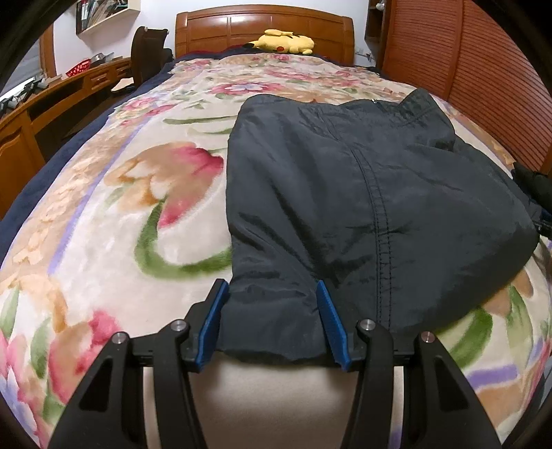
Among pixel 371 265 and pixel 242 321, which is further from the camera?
pixel 371 265

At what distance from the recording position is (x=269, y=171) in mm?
155

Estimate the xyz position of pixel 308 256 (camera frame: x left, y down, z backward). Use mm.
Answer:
(-22, 17, -133)

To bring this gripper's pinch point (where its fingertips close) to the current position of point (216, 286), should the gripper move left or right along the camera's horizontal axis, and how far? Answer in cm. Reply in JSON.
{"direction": "left", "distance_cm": 3.0}

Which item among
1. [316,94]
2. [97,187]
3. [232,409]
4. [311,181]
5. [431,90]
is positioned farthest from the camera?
[431,90]

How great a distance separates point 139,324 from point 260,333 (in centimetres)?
7.4

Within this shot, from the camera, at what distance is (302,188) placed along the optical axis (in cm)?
14.8

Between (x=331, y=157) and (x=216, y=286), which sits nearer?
(x=216, y=286)

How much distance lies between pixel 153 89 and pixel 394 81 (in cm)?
148.3

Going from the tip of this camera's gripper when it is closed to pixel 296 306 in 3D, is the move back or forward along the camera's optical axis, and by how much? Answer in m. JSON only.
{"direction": "back", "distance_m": 0.021}

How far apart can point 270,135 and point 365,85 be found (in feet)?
2.78

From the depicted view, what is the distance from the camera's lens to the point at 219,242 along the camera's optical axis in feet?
0.50

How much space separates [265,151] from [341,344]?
5.79 inches

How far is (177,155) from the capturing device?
228mm

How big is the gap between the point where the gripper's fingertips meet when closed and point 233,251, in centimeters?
3.4

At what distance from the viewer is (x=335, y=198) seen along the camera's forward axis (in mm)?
139

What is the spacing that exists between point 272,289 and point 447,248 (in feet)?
0.40

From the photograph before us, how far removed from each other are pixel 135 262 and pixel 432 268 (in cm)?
20.9

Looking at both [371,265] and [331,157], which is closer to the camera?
[371,265]

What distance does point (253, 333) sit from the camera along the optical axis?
97 mm

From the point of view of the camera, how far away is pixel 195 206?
17.3 centimetres

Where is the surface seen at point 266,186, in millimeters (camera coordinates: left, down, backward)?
(6, -31, -151)

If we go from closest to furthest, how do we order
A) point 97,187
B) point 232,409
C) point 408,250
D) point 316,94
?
point 232,409, point 408,250, point 97,187, point 316,94

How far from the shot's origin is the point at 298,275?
126 millimetres

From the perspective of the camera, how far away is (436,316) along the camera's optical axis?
0.10m

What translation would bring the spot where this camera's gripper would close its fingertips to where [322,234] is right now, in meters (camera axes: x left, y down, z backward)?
(-0.031, -0.032, -0.002)

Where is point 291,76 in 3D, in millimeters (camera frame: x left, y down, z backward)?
(-65, -604, -679)
